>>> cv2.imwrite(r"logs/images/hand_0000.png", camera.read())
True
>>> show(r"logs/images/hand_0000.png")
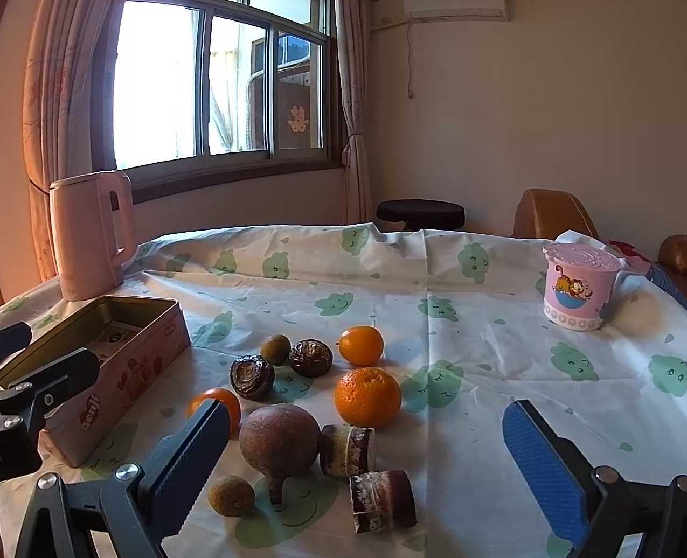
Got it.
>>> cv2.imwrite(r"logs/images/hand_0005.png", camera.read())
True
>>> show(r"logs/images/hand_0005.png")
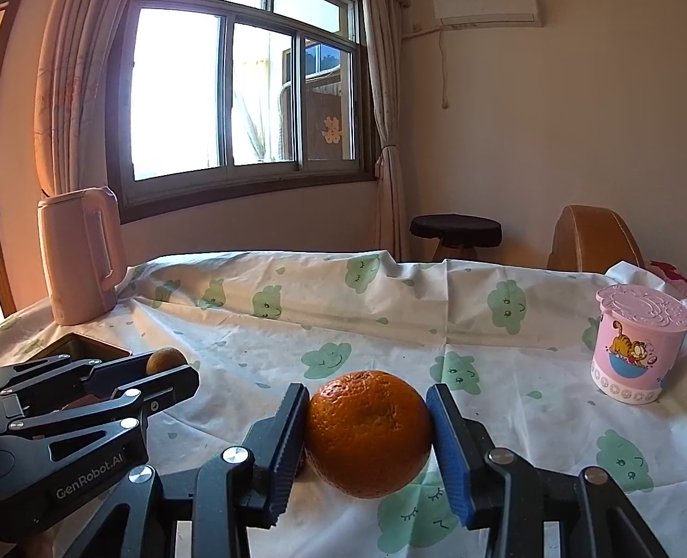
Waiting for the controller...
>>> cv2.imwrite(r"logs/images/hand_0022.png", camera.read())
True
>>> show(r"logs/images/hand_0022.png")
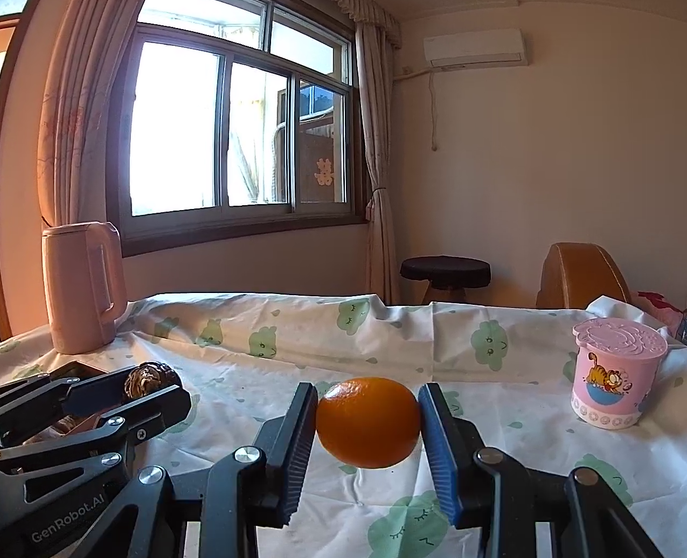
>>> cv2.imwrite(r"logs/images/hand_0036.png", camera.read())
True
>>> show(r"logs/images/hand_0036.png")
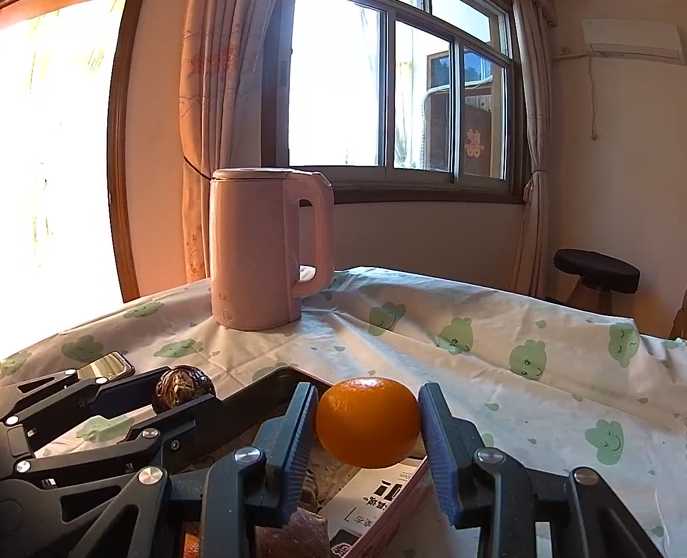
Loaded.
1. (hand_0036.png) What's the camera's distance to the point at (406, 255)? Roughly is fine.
5 ft
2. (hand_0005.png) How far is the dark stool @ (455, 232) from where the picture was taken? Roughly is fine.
6 ft
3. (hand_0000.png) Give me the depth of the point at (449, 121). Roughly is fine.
7 ft
